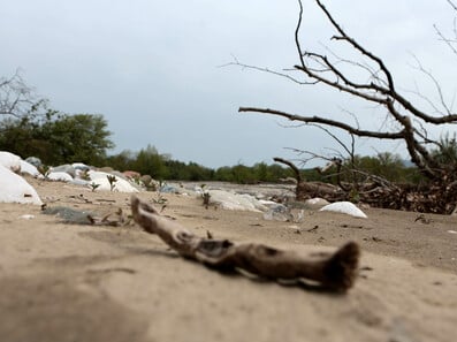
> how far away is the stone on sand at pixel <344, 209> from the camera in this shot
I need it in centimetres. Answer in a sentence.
I'd estimate 159 cm.
